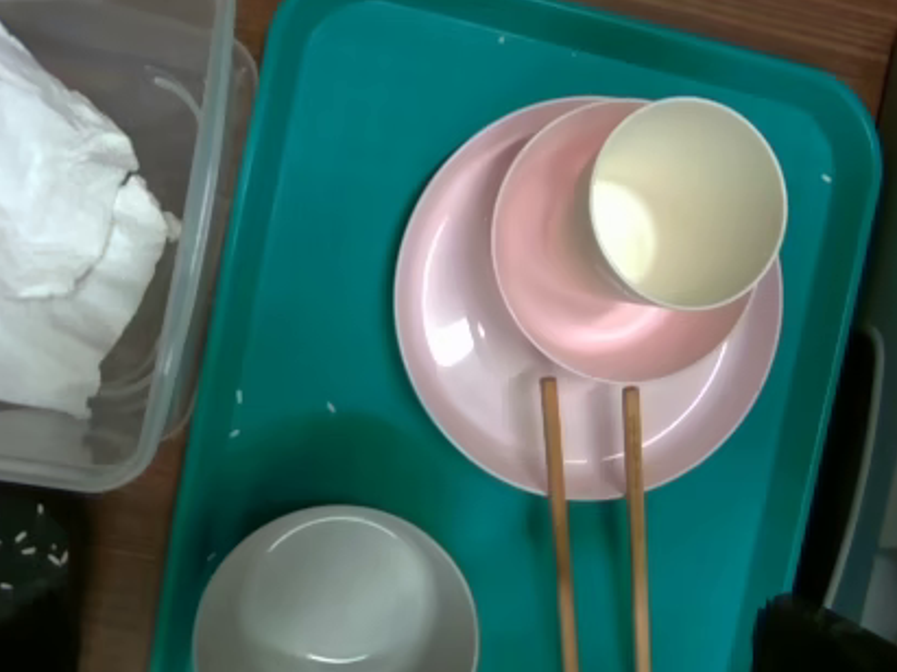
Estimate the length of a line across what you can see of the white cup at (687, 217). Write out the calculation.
Actual size ≈ 7.6 cm
Edge pixels: (687, 99), (687, 308)
Apparent size = 308 - 99 = 209 px
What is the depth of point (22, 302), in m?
0.294
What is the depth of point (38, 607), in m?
0.086
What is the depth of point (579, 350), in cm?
33.0
